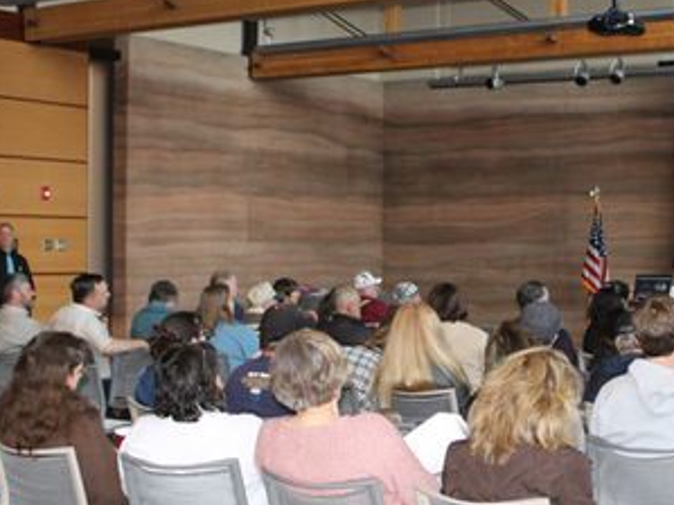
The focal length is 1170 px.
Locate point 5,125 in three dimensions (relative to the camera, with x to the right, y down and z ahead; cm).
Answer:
(-324, -125, 1208)

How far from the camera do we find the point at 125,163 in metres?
12.8

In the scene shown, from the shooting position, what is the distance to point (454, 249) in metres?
15.8

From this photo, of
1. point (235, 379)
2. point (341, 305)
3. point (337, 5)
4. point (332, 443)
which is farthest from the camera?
point (337, 5)

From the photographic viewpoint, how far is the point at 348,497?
11.3ft

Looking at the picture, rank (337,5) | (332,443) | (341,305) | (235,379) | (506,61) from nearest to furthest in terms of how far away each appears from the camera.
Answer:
(332,443) < (235,379) < (341,305) < (337,5) < (506,61)

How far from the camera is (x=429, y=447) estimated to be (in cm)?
397

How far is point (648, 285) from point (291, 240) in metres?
4.53

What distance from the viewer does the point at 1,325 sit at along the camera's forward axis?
765 centimetres

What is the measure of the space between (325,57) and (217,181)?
6.27 ft

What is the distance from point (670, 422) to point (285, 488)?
1466mm

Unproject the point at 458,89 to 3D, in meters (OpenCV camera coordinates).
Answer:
(1.65, -2.21, 15.82)

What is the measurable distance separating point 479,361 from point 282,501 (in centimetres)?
291

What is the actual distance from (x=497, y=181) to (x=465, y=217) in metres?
0.66

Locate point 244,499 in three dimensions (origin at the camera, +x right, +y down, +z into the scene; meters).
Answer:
(-0.30, 0.80, 3.82)

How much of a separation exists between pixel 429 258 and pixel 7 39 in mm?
6302

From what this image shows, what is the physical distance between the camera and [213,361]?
4.27 metres

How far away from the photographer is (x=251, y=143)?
563 inches

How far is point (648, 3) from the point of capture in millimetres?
14032

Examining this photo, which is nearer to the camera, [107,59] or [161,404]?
[161,404]

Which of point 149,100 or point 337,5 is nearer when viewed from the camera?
point 337,5

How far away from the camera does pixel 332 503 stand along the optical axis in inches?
138

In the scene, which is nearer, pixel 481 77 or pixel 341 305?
pixel 341 305
